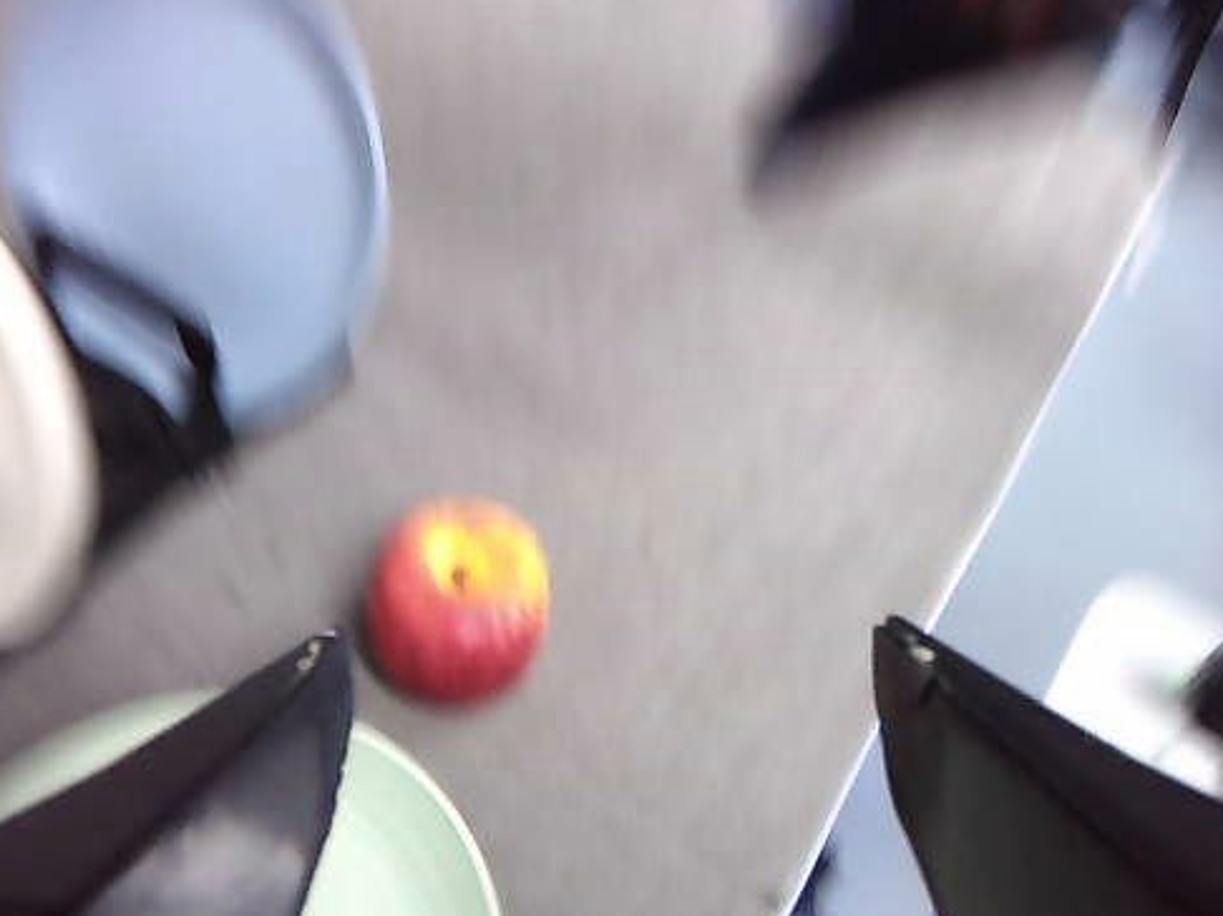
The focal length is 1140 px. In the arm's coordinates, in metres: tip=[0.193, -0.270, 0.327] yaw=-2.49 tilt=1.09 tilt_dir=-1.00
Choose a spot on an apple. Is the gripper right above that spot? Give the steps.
Apple: at (461, 600)
Going straight down, the gripper lands: below the image
Offset right in the image ≈ -0.020 m
Offset up in the image ≈ 0.167 m
Image right, in the arm's axes = (cos(yaw), sin(yaw)) = (cos(-2.49), sin(-2.49)) = (-0.795, -0.606)
Image up, in the arm's axes = (-sin(yaw), cos(yaw)) = (0.606, -0.795)
Move = offset right × image right + offset up × image up = -0.020 × (-0.795, -0.606) + 0.167 × (0.606, -0.795) = (0.117, -0.121) m
Goal = tip + move = (0.193, -0.270) + (0.117, -0.121) = (0.310, -0.391) m
Distance to move = √(0.117² + (-0.121)²) = 0.168 m
Lined up (within 0.02 m)? 0.168 ≥ 0.02, so no
